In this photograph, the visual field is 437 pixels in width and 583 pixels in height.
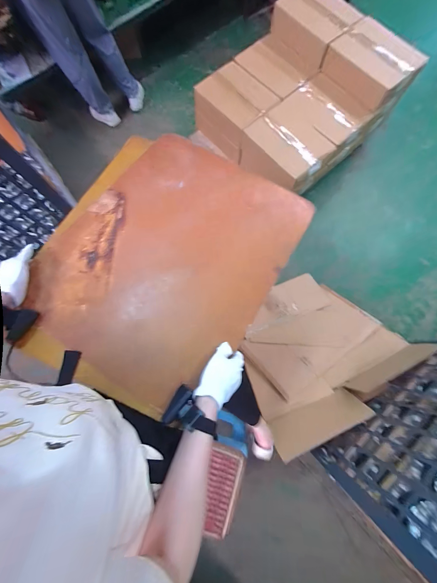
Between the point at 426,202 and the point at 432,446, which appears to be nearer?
the point at 432,446

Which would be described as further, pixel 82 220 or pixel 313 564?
pixel 313 564

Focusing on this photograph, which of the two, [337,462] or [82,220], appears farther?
[337,462]

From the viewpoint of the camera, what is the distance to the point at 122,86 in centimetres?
161.0

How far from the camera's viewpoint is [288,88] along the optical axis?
147.0 centimetres

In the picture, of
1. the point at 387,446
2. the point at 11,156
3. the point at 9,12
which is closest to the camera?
the point at 11,156

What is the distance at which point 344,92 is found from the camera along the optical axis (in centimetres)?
140.1

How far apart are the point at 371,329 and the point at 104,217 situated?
1.352 metres

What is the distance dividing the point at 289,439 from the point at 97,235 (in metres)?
0.998

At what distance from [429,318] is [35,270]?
1.923 metres

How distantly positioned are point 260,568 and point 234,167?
1.769 metres

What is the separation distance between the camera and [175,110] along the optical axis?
1774 millimetres

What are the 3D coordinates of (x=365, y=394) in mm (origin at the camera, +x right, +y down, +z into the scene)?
(599, 422, 1005)

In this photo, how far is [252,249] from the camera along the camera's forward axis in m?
0.609

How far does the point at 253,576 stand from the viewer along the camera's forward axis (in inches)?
45.29

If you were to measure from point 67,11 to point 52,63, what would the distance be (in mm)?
305

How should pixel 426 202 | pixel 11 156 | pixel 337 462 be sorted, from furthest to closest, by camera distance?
pixel 426 202 > pixel 337 462 > pixel 11 156

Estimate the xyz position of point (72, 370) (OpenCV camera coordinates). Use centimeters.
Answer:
(-29.1, 15.8, 47.8)

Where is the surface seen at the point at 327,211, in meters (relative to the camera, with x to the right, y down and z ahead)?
(0.729, -0.540, 1.670)

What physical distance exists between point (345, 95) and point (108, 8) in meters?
1.452

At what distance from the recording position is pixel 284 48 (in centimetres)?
143.6

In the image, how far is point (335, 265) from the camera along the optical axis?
159.8 centimetres

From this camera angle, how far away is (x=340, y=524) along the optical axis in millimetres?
1180
